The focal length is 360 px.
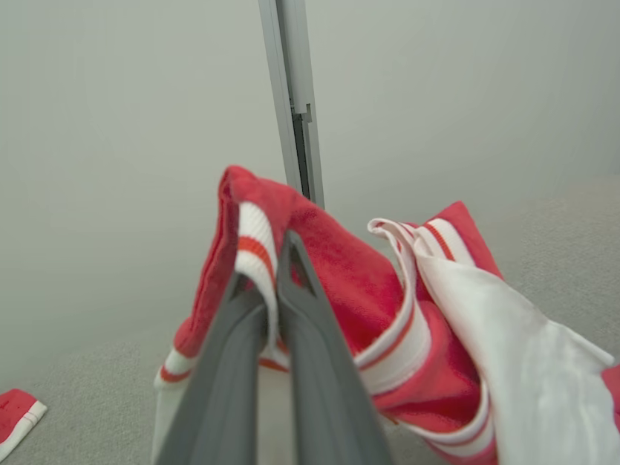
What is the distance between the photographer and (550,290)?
0.34 metres

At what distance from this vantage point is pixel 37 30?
460 mm

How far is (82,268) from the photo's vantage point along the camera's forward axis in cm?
58.5

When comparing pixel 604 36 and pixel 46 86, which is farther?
pixel 604 36

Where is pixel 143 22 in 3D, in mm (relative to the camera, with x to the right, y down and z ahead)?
(-241, -306, 510)

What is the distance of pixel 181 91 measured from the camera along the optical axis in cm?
56.2

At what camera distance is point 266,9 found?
1.891ft

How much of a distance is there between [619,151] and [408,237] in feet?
4.09

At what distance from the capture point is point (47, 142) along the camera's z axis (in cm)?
50.7

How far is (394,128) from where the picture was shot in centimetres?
75.1

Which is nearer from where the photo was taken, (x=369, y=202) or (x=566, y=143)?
(x=369, y=202)

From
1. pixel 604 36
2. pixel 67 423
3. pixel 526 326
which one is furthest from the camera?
pixel 604 36

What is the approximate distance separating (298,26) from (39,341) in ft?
2.33

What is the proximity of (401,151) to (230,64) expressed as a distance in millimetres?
389

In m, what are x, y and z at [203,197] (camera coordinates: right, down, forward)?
(-0.188, -0.061, 0.633)

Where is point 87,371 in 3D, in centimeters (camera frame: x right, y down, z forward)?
(-21.8, 13.7, 33.0)

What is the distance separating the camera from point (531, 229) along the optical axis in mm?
456

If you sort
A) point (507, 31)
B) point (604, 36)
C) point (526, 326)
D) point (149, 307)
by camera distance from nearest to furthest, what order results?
point (526, 326) < point (149, 307) < point (507, 31) < point (604, 36)

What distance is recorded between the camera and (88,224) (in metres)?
0.57

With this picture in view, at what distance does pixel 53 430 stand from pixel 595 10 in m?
1.23

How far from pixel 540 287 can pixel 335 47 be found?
1.674 ft

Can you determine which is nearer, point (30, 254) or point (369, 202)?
point (30, 254)

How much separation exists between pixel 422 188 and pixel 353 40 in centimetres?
35.0
